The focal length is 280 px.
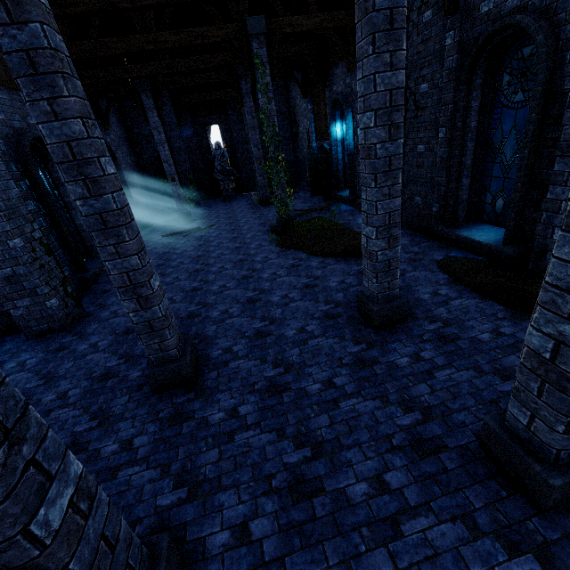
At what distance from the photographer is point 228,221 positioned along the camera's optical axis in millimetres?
15508

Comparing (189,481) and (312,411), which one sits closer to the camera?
(189,481)

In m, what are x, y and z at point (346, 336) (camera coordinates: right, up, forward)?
(1.16, -0.96, 5.33)

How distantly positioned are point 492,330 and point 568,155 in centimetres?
329

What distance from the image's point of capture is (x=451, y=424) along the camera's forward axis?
11.5 feet

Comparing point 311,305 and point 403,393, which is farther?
point 311,305

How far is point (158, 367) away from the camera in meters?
4.58

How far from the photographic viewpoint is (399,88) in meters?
3.78

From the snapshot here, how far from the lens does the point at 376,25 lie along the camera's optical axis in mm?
3441

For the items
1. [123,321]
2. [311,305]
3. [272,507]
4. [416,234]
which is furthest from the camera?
[416,234]

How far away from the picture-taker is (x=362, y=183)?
15.0 feet

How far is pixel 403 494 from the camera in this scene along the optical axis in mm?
2938

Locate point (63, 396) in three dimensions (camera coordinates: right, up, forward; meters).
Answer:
(-3.94, -1.99, 5.08)

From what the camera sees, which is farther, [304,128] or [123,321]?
[304,128]

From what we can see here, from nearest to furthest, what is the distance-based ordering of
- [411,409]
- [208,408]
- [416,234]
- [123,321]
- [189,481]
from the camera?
[189,481] → [411,409] → [208,408] → [123,321] → [416,234]

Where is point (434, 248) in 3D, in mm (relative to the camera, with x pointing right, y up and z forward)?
(4273, 1033, 8164)

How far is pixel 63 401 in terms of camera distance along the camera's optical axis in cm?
497

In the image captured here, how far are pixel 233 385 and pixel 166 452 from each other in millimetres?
1297

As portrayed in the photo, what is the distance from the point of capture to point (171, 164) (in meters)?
15.6

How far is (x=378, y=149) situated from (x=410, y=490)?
4217 mm

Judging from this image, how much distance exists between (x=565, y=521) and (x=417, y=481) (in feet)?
3.96

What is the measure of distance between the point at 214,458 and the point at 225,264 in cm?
686

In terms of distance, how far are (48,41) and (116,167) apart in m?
14.0
